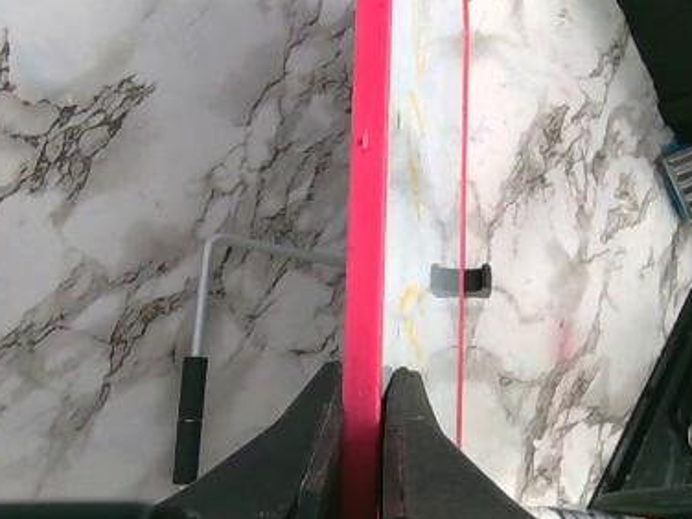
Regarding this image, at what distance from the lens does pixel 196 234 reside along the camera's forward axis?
31.9cm

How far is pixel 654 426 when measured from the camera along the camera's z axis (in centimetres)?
52.6

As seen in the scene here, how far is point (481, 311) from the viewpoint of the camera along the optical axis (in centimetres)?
43.0

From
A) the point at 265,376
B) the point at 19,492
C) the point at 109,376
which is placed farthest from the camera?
the point at 265,376

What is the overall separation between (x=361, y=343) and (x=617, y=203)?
1.518 feet

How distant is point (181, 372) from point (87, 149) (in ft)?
0.321

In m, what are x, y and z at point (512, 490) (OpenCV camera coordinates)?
(0.103, 0.142, 0.431)

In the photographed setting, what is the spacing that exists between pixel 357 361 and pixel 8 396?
0.639ft

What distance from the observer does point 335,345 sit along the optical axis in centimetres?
35.9

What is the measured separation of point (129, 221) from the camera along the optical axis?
0.302 m

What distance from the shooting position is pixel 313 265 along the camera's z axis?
0.357 m

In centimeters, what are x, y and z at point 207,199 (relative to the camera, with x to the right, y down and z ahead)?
(-6.1, -2.6, 32.5)

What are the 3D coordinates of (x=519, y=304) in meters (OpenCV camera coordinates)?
(0.111, 0.029, 0.453)

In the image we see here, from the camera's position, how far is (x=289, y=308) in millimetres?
345

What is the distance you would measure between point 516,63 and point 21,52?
30.6 centimetres

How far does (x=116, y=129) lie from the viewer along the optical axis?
0.303 metres

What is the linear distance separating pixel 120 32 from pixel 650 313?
434mm

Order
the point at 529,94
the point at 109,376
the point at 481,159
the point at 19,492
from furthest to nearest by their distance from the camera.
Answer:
1. the point at 529,94
2. the point at 481,159
3. the point at 109,376
4. the point at 19,492

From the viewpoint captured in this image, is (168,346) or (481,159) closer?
(168,346)

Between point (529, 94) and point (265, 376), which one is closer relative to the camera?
point (265, 376)

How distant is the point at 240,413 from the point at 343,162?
137 millimetres

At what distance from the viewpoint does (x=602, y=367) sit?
19.79 inches

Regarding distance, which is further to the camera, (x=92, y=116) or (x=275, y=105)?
(x=275, y=105)
